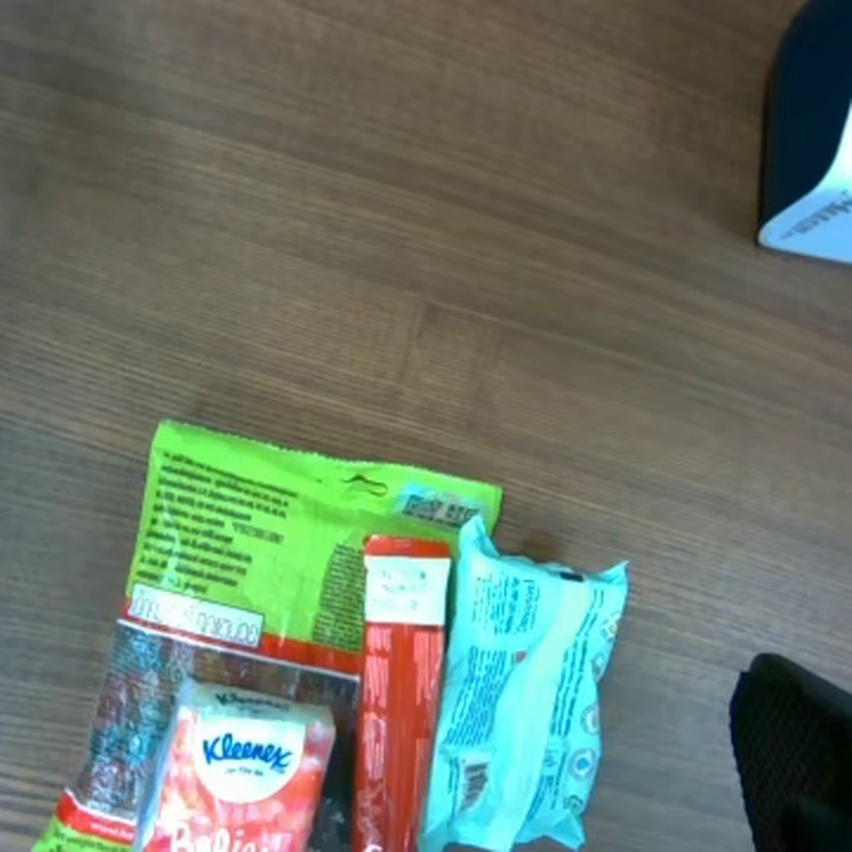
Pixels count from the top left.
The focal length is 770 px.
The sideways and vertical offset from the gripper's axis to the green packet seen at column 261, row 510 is 34 mm left and 81 mm down.
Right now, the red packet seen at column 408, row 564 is 196 mm from the gripper tips.
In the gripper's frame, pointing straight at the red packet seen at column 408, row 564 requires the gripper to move down.
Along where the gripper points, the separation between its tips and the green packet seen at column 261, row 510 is 173 mm.
